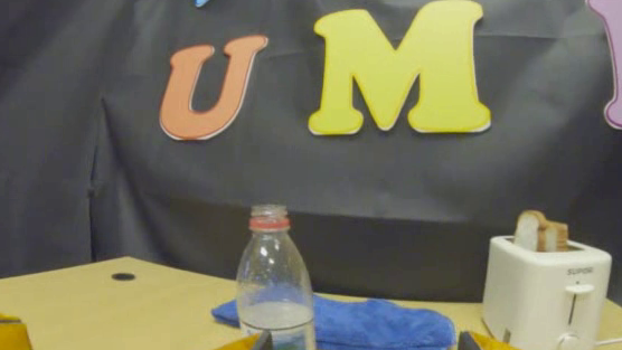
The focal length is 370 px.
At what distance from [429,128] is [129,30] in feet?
4.06

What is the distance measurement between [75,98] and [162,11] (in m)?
0.48

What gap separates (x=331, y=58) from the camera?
0.74 meters

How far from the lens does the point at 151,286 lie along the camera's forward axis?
26.32 inches

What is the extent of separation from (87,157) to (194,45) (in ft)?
1.84

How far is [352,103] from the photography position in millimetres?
706

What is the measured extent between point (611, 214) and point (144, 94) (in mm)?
1257

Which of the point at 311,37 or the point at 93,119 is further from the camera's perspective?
the point at 93,119

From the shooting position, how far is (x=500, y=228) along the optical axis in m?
0.55

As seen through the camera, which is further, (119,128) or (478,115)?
(119,128)

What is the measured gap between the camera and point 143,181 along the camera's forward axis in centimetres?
99.1

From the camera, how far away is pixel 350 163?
0.69 m

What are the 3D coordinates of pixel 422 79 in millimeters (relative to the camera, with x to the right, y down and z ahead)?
(202, -203, 631)

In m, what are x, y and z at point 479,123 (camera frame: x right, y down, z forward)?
(0.286, -0.103, 0.569)

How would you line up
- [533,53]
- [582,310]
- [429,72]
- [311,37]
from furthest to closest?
[311,37] > [429,72] > [533,53] > [582,310]

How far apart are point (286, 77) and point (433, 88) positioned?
13.46 inches

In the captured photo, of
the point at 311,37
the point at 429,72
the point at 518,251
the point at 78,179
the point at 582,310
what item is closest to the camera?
the point at 582,310

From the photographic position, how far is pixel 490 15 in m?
0.57

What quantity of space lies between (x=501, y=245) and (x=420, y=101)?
1.081 feet

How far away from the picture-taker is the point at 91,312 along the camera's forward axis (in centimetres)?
48.5

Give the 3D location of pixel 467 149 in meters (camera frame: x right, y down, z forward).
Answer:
(0.266, -0.051, 0.579)

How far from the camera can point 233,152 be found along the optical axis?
2.764ft

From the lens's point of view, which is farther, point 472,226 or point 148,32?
point 148,32
